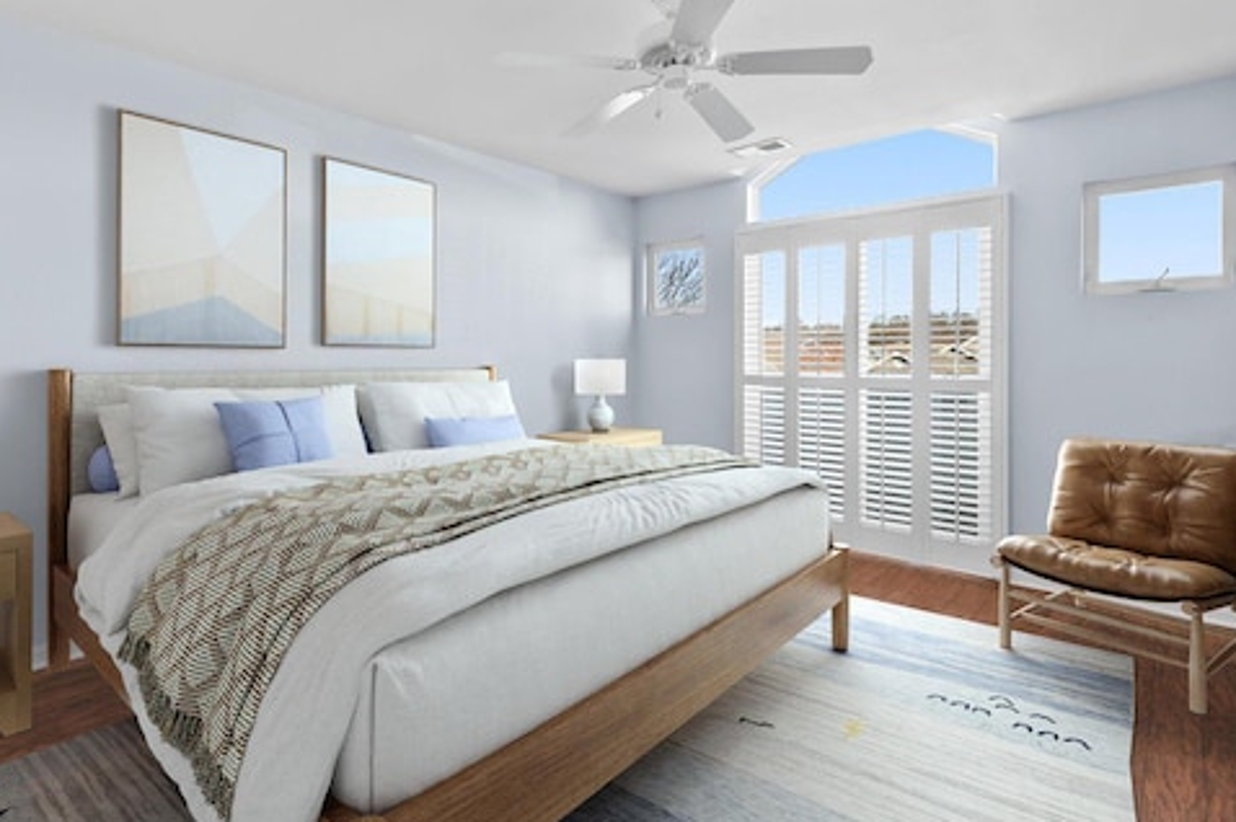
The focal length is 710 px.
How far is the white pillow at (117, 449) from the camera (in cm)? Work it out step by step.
Opposite edges: (111, 402), (128, 497)
Actual size ≈ 36.8 cm
Size in pixels = √((128 − 111)² + (497 − 402)²) = 97 px
Distance from the camera = focal length × actual size ÷ size in pixels = 710 × 36.8 ÷ 97 = 269.4 cm
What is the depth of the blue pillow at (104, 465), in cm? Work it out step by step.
Opposite edges: (96, 446), (105, 493)
Actual size ≈ 19.0 cm
Size in pixels = √((105 − 96)² + (493 − 446)²) = 48 px
Distance from the camera = focal length × actual size ÷ size in pixels = 710 × 19.0 ÷ 48 = 281.0 cm
